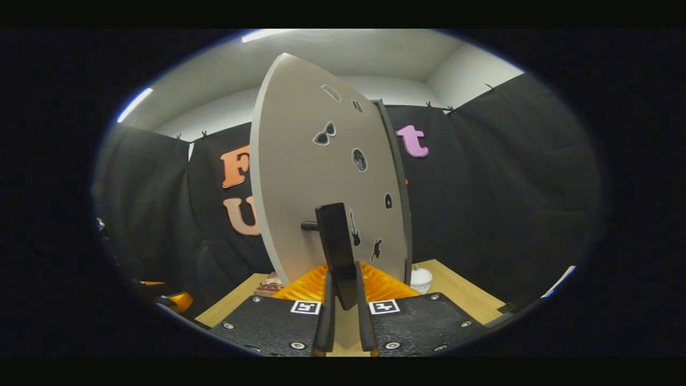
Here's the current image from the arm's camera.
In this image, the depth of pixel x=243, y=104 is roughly 1.11 m.
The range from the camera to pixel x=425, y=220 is 0.85 m.
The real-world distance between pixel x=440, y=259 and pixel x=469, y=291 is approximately 0.48 m.
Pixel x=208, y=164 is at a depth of 1.05 m.
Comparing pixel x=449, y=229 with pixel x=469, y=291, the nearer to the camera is pixel x=469, y=291.
